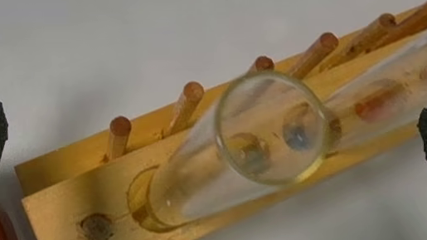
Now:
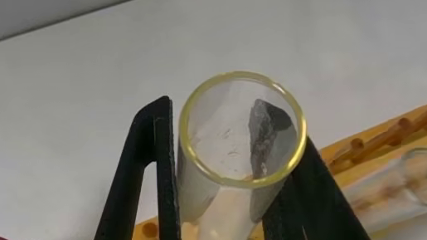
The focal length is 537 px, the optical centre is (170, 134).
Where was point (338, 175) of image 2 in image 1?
[360, 60]
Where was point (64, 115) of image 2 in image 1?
[9, 1]
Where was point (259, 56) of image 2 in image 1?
out of view
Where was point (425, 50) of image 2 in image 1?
out of view
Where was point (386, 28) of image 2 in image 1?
out of view
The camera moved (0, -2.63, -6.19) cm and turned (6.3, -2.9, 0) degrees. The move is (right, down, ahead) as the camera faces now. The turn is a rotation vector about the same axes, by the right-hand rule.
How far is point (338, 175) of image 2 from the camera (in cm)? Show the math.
In image 1: (360, 60)
Lens distortion: small
With the camera's turn undone = (360, 60) rotated by (-6.3, 2.9, 0) degrees = (389, 119)
Disparity in y = 119 - 175 = -56 px
Pixels from centre = 119 - 134 = -15 px
Depth = (focal length × move down - pixels from centre × move ahead) / disparity = (537 × (-2.63) - (-15) × (-6.19)) / (-56) = (-1412.31 - 92.85) / (-56) = -1505.16 / (-56) = 26.9 cm
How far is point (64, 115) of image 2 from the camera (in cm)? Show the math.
In image 1: (9, 1)
Lens distortion: small
With the camera's turn undone = (9, 1) rotated by (-6.3, 2.9, 0) degrees = (41, 64)
Disparity in y = 64 - 115 = -51 px
Pixels from centre = 64 - 134 = -70 px
Depth = (focal length × move down - pixels from centre × move ahead) / disparity = (537 × (-2.63) - (-70) × (-6.19)) / (-51) = (-1412.31 - 433.3) / (-51) = -1845.61 / (-51) = 36.2 cm
